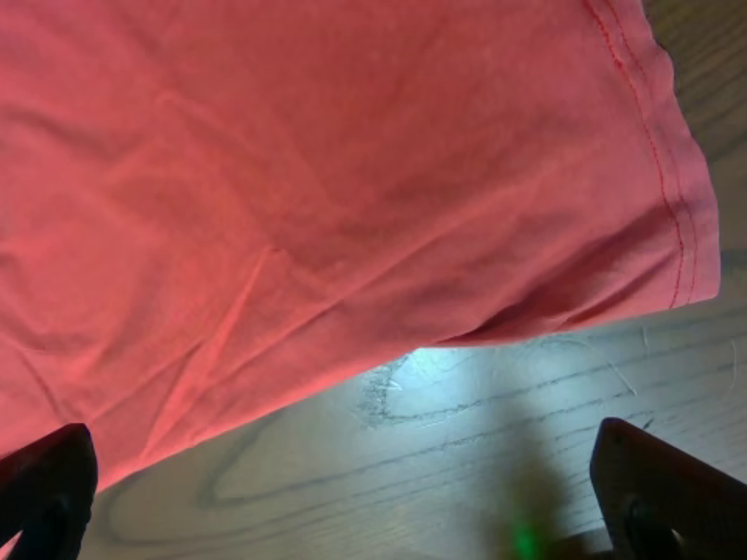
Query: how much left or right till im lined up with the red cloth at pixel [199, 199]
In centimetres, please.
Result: Left by 7.0 cm.
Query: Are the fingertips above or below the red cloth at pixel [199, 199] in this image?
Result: Below.
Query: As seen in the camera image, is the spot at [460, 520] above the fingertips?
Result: No.
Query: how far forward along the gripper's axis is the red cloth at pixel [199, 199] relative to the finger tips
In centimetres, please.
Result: Roughly 17.0 cm.
